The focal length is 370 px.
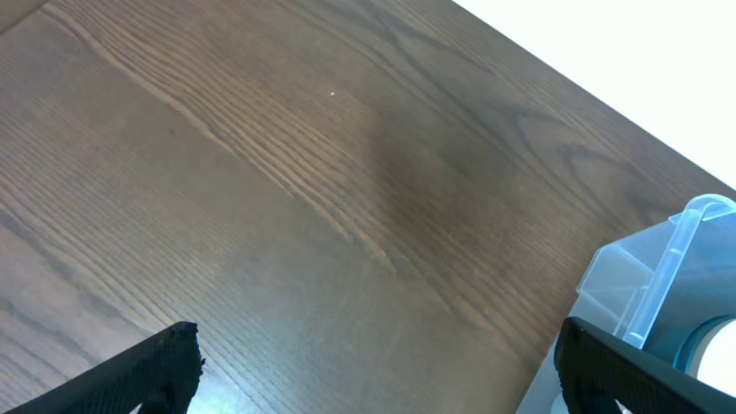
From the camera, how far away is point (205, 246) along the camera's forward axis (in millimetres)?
380

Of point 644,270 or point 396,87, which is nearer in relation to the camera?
point 644,270

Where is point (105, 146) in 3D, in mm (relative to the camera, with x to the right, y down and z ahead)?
(-283, -65, 394)

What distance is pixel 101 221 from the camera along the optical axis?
0.373 m

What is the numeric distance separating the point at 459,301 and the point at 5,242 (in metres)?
0.454

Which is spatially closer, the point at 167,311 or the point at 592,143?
the point at 167,311

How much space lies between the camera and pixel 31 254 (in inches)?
14.01

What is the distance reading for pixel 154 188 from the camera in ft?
1.277

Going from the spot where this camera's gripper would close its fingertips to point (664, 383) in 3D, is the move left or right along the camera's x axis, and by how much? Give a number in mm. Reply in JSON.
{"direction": "right", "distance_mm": 49}

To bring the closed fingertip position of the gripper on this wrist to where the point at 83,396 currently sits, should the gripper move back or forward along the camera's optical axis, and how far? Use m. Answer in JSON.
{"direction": "back", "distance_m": 0.031}

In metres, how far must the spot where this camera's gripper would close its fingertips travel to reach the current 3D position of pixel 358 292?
0.298

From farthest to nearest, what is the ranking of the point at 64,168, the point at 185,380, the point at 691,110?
the point at 691,110 > the point at 64,168 > the point at 185,380

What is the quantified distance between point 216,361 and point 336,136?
0.266 m

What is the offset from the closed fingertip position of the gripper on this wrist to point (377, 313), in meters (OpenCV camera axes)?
(0.009, 0.075, 0.290)

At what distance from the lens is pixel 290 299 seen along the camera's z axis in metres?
0.377

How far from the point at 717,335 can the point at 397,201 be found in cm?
31.1

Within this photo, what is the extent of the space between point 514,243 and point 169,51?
0.461m

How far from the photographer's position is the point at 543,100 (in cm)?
48.7

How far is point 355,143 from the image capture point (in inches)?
17.13

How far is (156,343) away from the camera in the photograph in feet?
0.273

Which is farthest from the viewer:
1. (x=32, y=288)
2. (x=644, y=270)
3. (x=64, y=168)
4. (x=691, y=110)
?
(x=691, y=110)

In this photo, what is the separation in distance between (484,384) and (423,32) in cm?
43.0

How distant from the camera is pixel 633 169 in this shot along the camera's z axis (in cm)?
47.7

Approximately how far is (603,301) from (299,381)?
30.5 centimetres

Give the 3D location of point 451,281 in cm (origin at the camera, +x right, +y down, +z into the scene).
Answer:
(8.8, 8.0, 40.5)

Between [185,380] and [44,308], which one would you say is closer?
[185,380]

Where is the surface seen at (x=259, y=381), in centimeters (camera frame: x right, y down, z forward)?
(-10.5, 16.5, 35.3)
